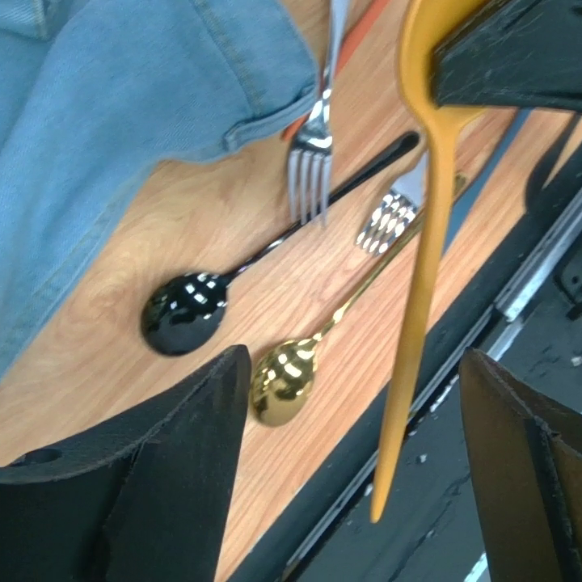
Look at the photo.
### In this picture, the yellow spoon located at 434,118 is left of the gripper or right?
right

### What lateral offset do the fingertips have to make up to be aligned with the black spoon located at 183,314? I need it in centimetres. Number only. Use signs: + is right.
-9.1

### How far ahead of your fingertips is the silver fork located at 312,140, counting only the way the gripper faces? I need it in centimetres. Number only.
19.1

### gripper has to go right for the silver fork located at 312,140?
No

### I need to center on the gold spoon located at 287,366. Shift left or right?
left

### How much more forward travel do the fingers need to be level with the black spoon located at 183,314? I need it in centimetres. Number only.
8.6

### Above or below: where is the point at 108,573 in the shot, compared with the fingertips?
Below

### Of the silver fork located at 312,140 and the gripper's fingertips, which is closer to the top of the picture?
The silver fork located at 312,140

